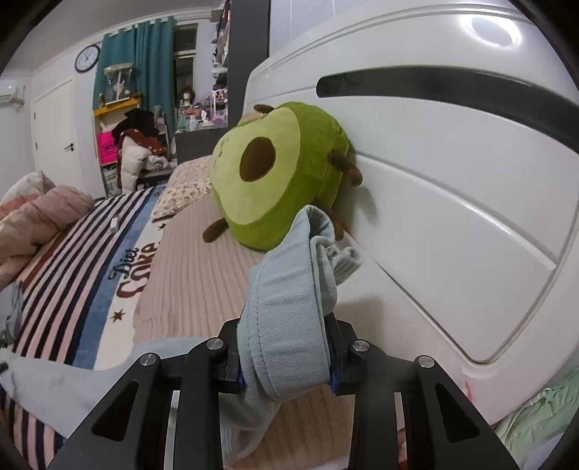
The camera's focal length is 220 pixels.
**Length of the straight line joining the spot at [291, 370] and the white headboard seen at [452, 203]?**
approx 25.0 centimeters

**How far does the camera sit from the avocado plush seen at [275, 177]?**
Roughly 34.4 centimeters.

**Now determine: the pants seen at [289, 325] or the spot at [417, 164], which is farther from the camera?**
The spot at [417, 164] sits farther back.

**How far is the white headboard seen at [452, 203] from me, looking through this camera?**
Close to 20.1 centimeters.

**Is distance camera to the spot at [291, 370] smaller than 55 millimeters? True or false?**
false

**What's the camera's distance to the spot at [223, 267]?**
It's roughly 36.1 centimeters from the lens.

